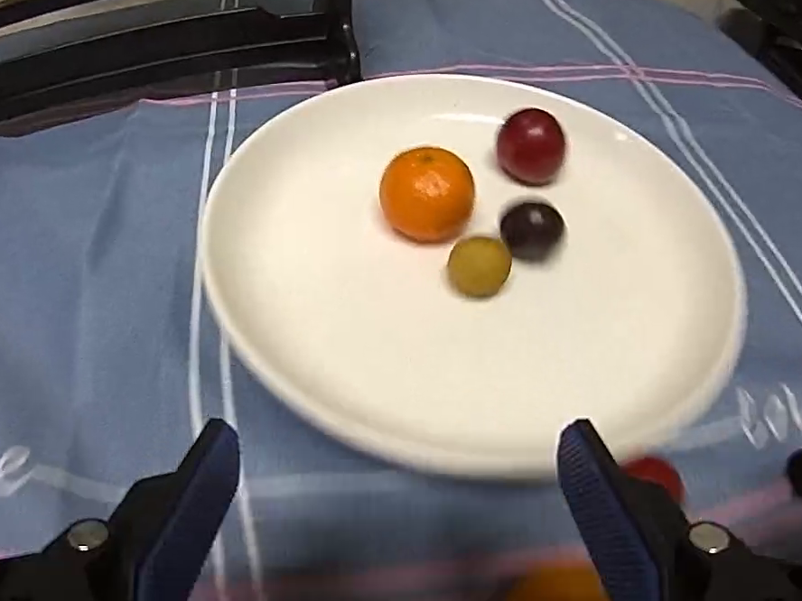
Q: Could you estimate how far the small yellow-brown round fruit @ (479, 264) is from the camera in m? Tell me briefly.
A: Estimated at 0.240 m.
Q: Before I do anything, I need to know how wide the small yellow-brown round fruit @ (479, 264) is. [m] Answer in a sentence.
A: It measures about 0.028 m.
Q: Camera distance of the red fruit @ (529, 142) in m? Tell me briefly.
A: Around 0.283 m.
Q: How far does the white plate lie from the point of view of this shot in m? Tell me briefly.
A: Roughly 0.239 m from the viewpoint.
